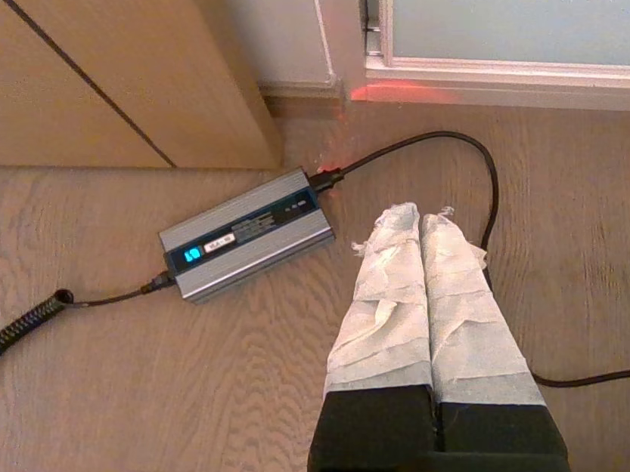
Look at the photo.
Which of the brown wood-grain panel at pixel (x=34, y=64) and the grey metal power box at pixel (x=247, y=233) is the camera farther from?
1) the brown wood-grain panel
2) the grey metal power box
Answer: 2
Which of the spot at pixel (x=583, y=431) and the spot at pixel (x=544, y=171) is the camera farther from?
1) the spot at pixel (x=583, y=431)
2) the spot at pixel (x=544, y=171)
Answer: 2
Quick one: depth of the spot at pixel (x=227, y=370)?
1) 69.8 centimetres
2) 46.3 centimetres
3) 105.2 centimetres
4) 30.7 centimetres
Answer: 1
If I drew a straight line from the grey metal power box at pixel (x=247, y=233) to the brown wood-grain panel at pixel (x=34, y=64), how long would it be?
1) 58.4 centimetres
2) 16.0 centimetres
3) 30.6 centimetres
Answer: 3
200 centimetres — is the spot at pixel (x=153, y=285) closer than that to the camera?
1) No
2) Yes
Answer: 2
Find the distance between the spot at pixel (x=45, y=274) and the camera.
1) 79.0 centimetres
2) 46.8 centimetres
Answer: 1
